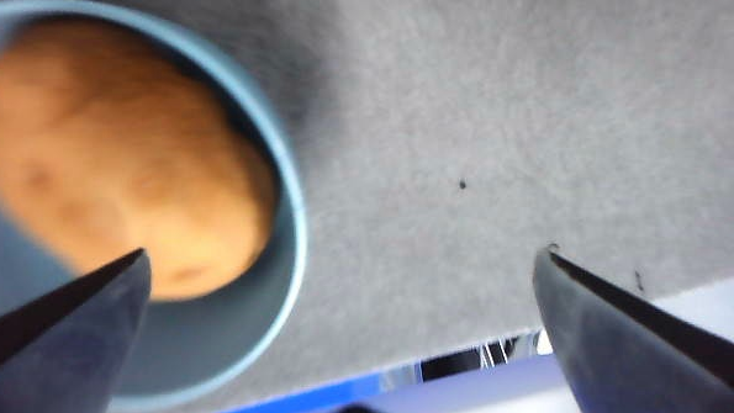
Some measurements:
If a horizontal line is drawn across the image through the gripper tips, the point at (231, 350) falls below it.
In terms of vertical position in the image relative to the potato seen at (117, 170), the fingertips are further down.
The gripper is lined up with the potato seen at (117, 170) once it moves 5.7 centimeters to the left and 1.9 centimeters up.
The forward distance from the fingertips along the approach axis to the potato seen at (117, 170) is 1.3 centimeters.
